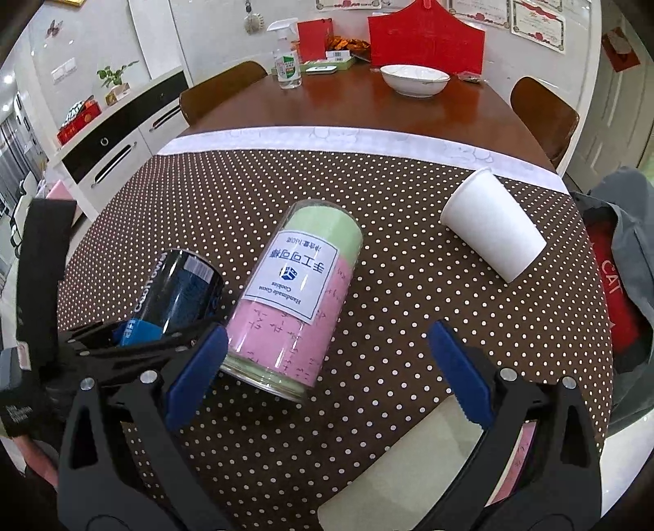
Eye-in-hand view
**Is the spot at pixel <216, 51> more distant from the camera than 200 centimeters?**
no

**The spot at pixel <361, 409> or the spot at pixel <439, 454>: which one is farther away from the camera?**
The spot at pixel <361, 409> lies farther out.

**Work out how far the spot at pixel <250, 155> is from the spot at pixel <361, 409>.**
approx 36.9 centimeters

